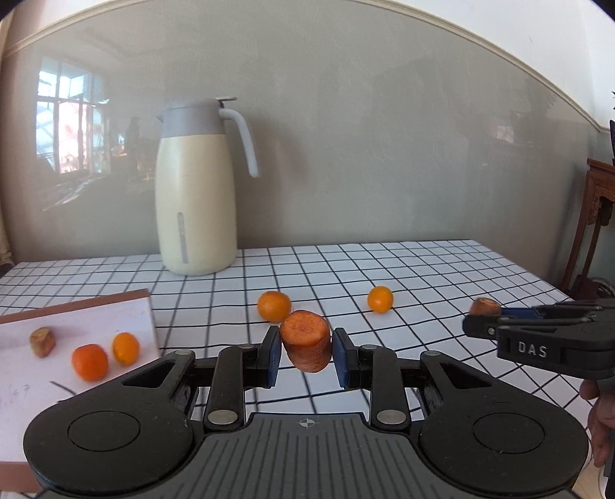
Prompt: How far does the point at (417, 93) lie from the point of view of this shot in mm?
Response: 514 mm

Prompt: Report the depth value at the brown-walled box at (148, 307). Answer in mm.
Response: 284 mm

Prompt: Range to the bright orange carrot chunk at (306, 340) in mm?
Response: 132 mm

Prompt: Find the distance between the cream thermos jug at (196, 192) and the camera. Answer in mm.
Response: 383 mm

